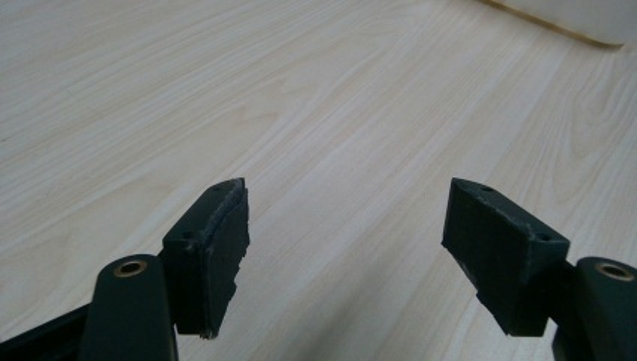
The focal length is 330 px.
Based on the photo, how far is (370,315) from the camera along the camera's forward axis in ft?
0.470

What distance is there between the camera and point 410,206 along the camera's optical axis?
0.583 ft

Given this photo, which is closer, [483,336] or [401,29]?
[483,336]

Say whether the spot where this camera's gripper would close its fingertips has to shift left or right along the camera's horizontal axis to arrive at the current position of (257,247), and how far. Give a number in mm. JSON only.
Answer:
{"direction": "left", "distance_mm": 40}

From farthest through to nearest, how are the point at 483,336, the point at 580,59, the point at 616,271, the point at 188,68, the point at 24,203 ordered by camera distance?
the point at 580,59 → the point at 188,68 → the point at 24,203 → the point at 483,336 → the point at 616,271

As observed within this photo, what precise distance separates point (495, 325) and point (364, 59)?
0.202 meters

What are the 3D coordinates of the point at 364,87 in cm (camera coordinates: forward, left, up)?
(23.7, -3.5, 6.7)

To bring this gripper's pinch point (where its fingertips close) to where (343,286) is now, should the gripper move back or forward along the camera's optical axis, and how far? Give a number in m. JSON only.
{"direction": "forward", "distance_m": 0.038}

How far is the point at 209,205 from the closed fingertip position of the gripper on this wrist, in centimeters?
4.9

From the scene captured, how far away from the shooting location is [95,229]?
164 mm

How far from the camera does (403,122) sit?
0.217m

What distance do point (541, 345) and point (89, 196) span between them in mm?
226

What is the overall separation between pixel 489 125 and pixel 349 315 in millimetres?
158

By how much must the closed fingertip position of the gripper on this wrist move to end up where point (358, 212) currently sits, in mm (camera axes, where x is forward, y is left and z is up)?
(62, -11, -11)

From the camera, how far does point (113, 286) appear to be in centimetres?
6.0

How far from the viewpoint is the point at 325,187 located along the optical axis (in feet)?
0.604

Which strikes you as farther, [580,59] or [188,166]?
[580,59]

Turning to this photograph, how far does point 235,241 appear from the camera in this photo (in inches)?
3.38

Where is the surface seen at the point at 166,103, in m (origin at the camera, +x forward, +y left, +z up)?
(0.221, 0.103, 0.052)

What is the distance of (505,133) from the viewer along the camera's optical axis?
0.213 metres

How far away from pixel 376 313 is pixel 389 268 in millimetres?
23

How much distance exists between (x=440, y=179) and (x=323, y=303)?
0.099 metres

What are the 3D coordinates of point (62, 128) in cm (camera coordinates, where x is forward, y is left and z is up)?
(20.4, 16.2, 3.3)

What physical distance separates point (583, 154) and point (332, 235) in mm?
171

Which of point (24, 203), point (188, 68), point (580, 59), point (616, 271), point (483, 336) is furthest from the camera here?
point (580, 59)

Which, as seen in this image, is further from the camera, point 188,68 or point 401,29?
point 401,29

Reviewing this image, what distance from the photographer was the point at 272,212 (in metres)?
0.173
